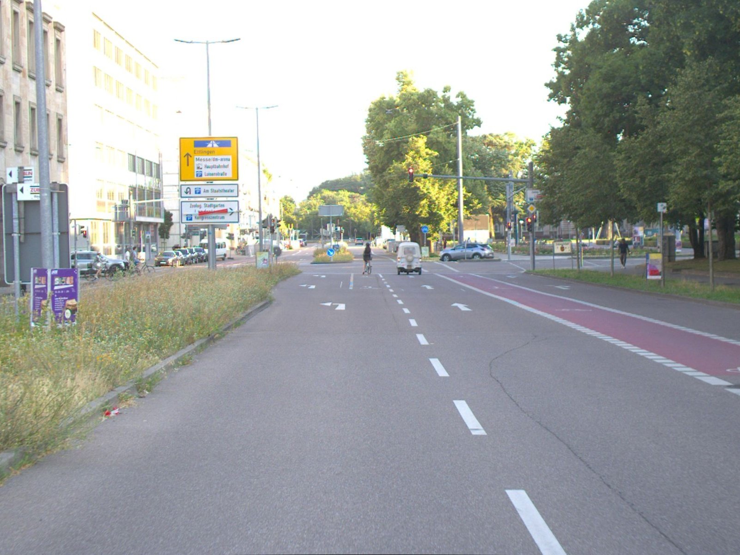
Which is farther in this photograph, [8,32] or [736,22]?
[8,32]

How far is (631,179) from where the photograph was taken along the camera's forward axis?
222ft

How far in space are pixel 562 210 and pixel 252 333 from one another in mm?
51501

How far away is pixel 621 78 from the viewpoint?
223 ft

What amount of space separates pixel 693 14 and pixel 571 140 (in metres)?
23.1

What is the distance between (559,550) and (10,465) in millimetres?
3959

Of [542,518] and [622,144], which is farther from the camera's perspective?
[622,144]

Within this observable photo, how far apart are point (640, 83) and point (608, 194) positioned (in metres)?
5.25

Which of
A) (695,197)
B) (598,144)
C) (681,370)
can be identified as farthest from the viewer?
(598,144)

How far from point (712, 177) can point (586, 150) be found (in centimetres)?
3104

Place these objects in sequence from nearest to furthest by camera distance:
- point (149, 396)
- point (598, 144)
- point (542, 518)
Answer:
point (542, 518), point (149, 396), point (598, 144)

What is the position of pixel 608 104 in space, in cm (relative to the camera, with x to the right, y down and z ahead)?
(1057, -759, 7019)

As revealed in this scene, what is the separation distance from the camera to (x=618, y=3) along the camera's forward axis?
7729 centimetres

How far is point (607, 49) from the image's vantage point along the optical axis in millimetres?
76417

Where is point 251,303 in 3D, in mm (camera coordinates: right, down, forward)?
(-2467, 534, 33034)

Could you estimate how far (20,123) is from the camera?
2874 inches

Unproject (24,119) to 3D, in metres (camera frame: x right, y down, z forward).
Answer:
(-16.14, -7.33, 73.85)

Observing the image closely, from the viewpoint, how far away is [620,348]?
2475 cm

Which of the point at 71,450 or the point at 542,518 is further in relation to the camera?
the point at 71,450

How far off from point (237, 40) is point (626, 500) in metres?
46.1

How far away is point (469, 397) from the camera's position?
16.8 metres

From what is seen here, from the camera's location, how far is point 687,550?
8331 mm

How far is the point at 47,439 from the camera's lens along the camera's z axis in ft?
36.8
